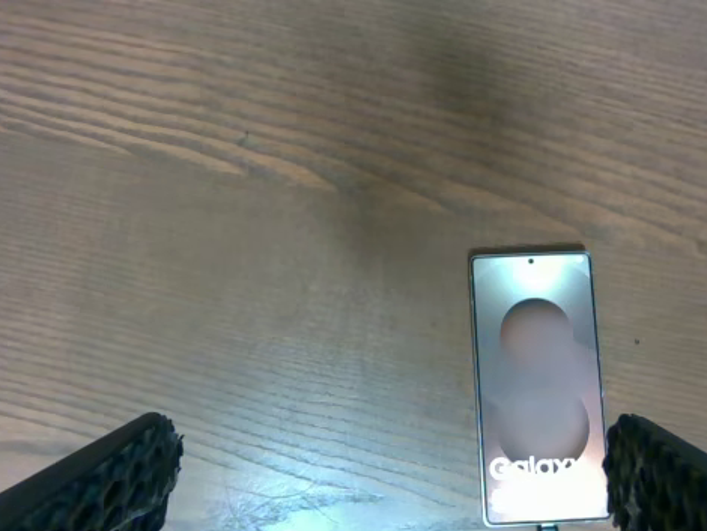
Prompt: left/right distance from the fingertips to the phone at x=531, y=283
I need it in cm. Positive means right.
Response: 8.4

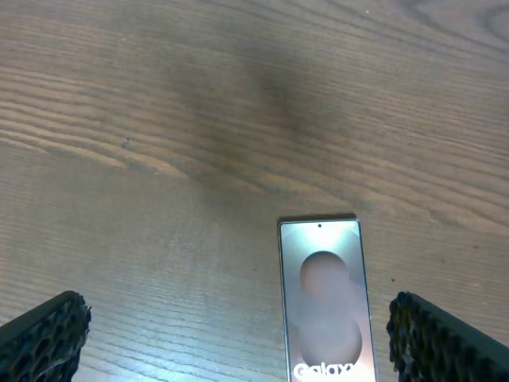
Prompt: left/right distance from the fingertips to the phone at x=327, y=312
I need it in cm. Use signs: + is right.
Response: 7.6

